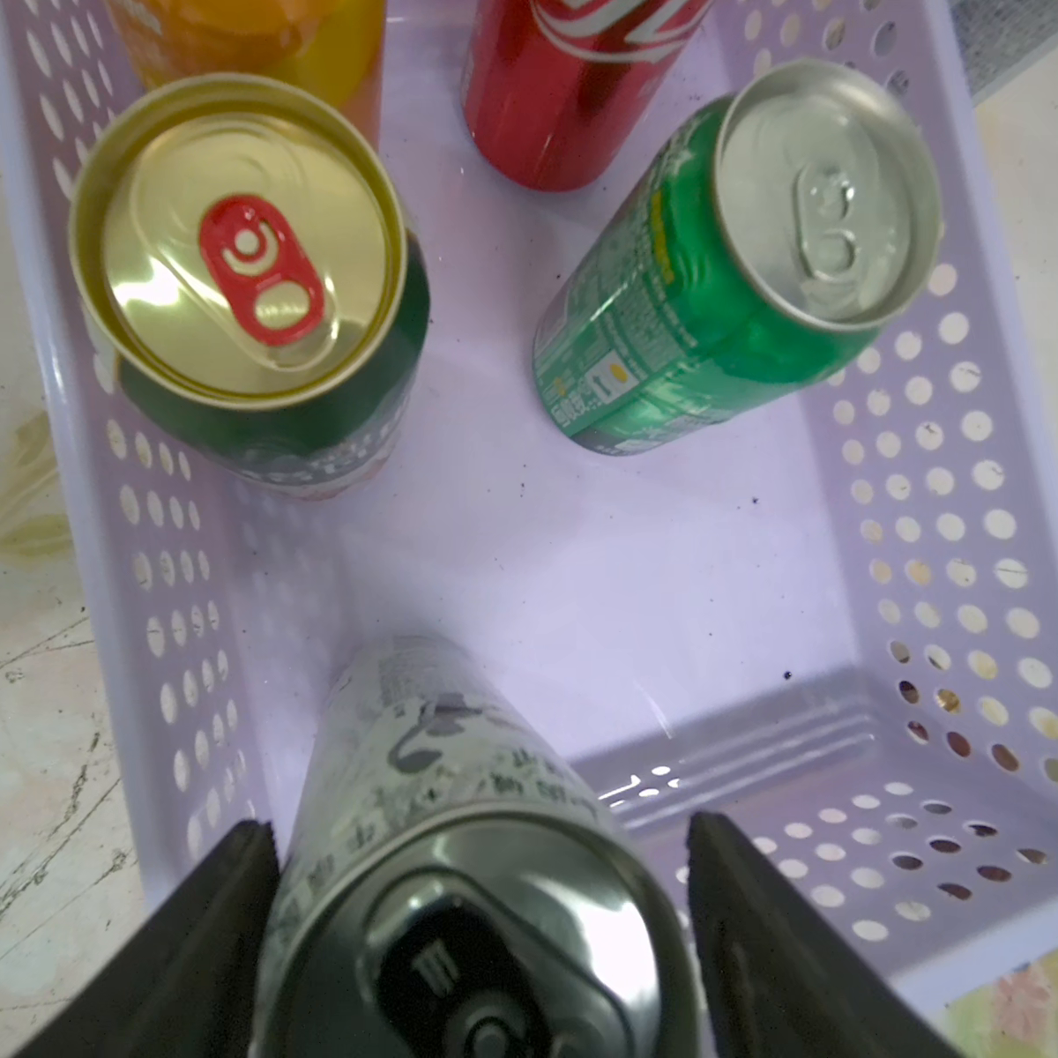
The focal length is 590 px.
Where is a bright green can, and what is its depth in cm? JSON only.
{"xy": [765, 248], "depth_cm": 12.1}
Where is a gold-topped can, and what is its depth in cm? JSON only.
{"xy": [242, 248], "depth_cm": 10.1}
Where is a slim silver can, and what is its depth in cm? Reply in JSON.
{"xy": [477, 927], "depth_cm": 7.2}
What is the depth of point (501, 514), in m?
0.224
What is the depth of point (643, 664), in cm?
23.0
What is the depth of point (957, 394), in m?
0.190
